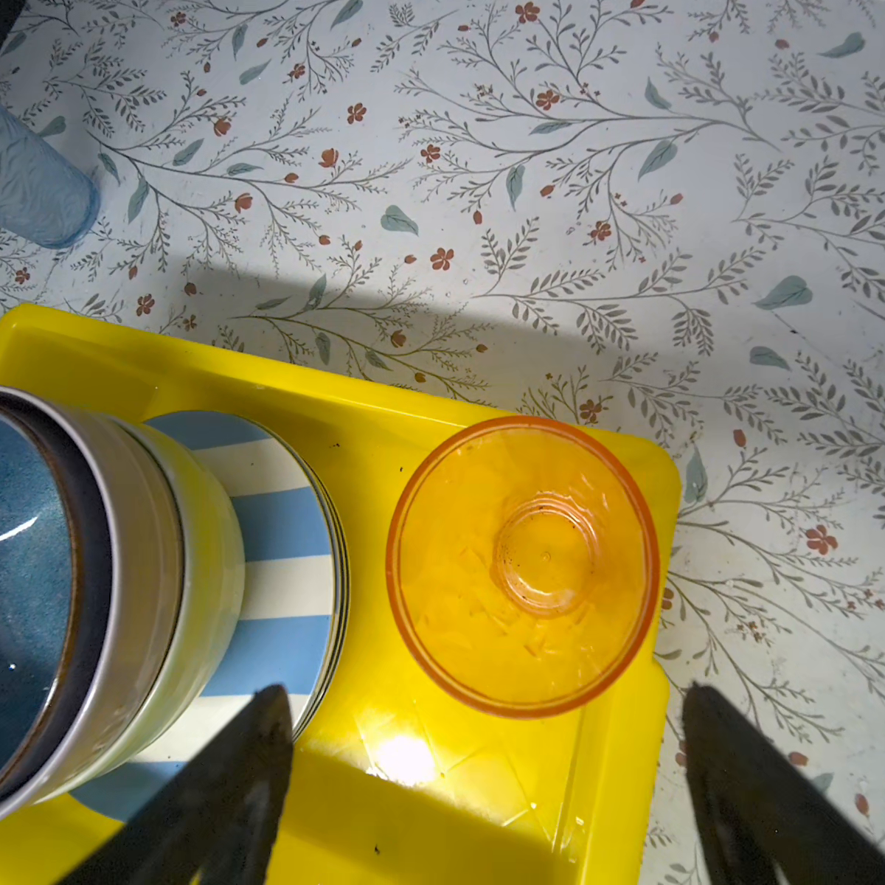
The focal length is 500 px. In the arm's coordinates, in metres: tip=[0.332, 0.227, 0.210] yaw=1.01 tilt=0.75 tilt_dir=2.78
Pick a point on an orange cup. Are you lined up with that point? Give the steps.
Orange cup: pixel (522, 566)
Where the gripper would land, going straight down: (548, 623)
Error right in the picture ≈ -0.012 m
Error up in the picture ≈ 0.029 m
Picture right, in the arm's axes = (cos(yaw), sin(yaw)) = (cos(1.01), sin(1.01)) = (0.532, 0.847)
Picture up, in the arm's axes = (-sin(yaw), cos(yaw)) = (-0.847, 0.532)
Move = error right * picture right + error up * picture up = -0.012 * (0.532, 0.847) + 0.029 * (-0.847, 0.532) = (-0.031, 0.005) m
New position = tip + move = (0.332, 0.227) + (-0.031, 0.005) = (0.301, 0.232) m
Length of the move = sqrt((-0.031)^2 + 0.005^2) = 0.031 m
Lined up (within 0.02 m)? 0.031 >= 0.02, so no
